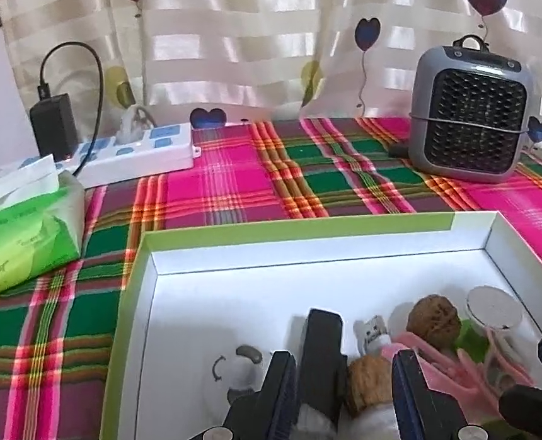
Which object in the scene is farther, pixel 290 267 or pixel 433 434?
pixel 290 267

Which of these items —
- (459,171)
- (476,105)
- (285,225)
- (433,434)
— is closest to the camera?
(433,434)

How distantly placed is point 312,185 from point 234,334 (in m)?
0.181

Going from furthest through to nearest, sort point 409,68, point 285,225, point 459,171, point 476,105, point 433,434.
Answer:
point 409,68
point 459,171
point 476,105
point 285,225
point 433,434

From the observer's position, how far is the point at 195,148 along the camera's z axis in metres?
0.425

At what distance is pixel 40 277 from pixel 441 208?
1.098 ft

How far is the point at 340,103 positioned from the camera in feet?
1.638

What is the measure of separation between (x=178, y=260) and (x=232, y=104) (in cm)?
29.0

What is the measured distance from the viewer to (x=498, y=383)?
0.478 ft

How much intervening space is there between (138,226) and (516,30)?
21.22 inches

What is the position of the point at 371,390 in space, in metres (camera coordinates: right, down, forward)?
(0.040, 0.071, 0.146)

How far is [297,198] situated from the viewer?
1.087 feet

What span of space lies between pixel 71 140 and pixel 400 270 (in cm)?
35.6

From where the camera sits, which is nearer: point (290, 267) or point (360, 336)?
point (360, 336)

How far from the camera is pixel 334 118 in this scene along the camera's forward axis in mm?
508

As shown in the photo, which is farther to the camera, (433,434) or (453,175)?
(453,175)

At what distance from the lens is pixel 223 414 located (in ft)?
0.489

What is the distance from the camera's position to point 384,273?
0.793 feet

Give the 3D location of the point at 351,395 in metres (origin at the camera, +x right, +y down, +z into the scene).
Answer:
(0.032, 0.074, 0.150)

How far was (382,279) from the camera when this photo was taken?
0.237 meters

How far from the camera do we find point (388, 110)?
514 millimetres

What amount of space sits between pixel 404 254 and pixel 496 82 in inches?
7.57

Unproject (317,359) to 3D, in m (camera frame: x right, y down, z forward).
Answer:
(0.019, 0.060, 0.159)
